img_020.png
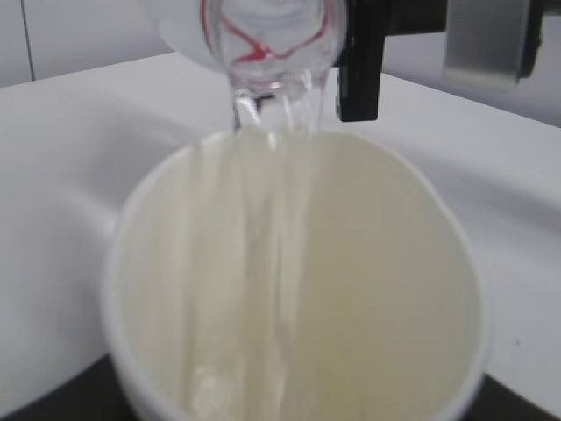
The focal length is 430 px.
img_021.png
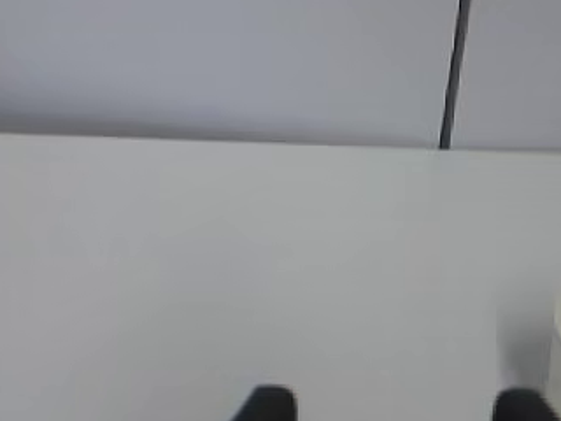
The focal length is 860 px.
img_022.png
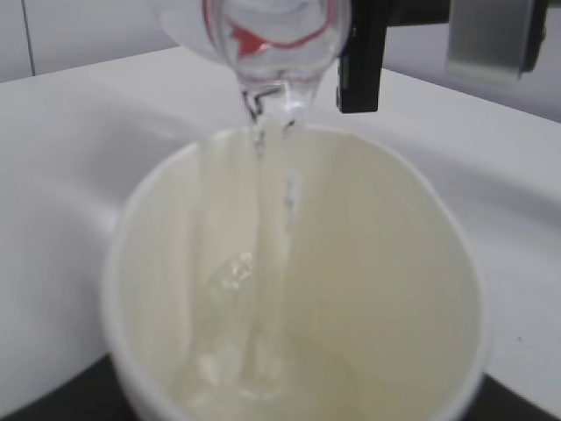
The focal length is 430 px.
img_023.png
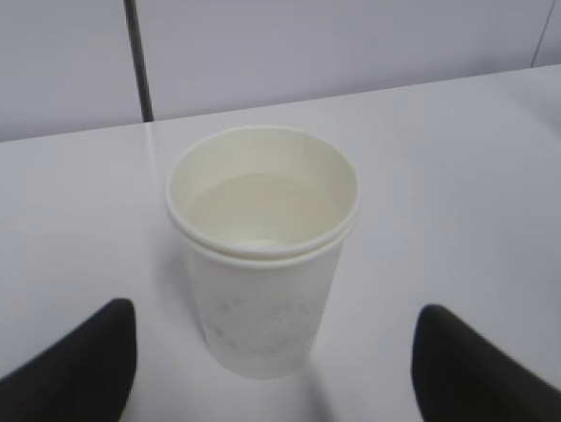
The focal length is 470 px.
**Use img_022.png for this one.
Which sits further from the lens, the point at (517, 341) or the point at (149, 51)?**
the point at (149, 51)

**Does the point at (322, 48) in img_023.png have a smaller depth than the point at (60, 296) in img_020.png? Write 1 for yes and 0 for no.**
0

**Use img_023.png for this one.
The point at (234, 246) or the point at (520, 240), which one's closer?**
the point at (234, 246)

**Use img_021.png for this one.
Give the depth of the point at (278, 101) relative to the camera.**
64.7 cm

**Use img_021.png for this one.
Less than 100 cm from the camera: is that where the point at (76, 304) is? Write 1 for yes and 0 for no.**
1

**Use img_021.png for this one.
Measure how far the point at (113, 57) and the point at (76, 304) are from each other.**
19.1 cm

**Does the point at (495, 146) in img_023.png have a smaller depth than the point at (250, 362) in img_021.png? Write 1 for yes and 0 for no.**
1

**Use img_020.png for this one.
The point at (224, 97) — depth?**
43.6 cm

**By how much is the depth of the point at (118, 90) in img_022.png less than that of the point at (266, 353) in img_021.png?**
11.5 cm

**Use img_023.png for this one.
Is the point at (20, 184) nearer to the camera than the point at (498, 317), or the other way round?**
the point at (498, 317)

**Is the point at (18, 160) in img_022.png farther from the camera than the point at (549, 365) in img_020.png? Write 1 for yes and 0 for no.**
1

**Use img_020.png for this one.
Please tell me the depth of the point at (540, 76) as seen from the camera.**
51.8 cm

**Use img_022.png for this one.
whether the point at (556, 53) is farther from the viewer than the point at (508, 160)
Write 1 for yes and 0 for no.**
1

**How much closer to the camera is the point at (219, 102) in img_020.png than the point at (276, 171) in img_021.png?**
21.6 cm

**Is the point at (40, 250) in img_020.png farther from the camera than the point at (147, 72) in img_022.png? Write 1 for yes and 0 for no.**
0

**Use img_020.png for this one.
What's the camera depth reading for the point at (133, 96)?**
39.9 cm

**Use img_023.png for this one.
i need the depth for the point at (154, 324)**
22.0 cm

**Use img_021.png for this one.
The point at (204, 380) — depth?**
49.5 cm

